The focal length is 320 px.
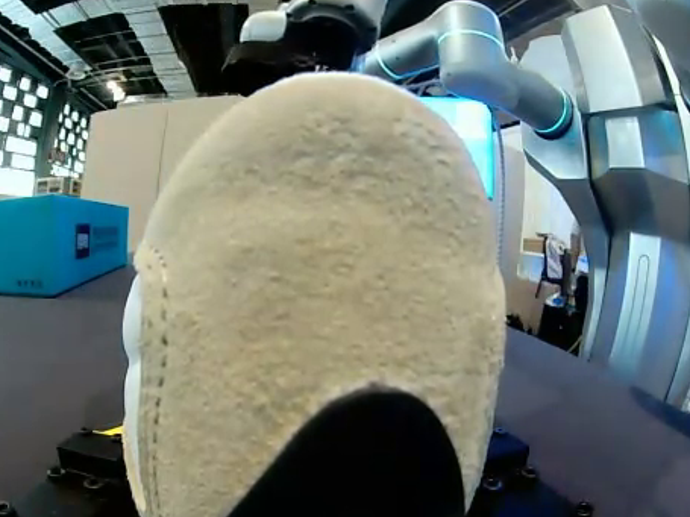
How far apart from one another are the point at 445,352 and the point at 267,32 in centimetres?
29.2

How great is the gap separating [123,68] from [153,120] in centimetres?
349.1

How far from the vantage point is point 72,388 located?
0.129 metres

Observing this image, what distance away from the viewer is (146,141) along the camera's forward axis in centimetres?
204.7

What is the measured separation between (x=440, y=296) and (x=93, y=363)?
0.235 metres

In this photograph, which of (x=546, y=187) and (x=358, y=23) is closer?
(x=358, y=23)

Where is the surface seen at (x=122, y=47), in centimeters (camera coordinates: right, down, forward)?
(-325.9, -352.5, 332.6)

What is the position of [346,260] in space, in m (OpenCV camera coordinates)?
(0.000, 0.000, 0.041)

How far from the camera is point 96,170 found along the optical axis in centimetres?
198.5

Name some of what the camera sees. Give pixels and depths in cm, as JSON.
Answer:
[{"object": "pale heel counter", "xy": [314, 319], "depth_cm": 4.0}]

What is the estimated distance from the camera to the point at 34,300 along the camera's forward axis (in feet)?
0.863

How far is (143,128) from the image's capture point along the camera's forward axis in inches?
79.76

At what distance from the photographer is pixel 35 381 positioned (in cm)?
12.0

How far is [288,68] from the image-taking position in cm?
23.7

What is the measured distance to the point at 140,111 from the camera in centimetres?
200.3

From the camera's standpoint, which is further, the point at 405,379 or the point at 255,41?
the point at 255,41

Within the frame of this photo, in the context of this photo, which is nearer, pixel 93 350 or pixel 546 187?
pixel 93 350

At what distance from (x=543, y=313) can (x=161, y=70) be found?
5.762m
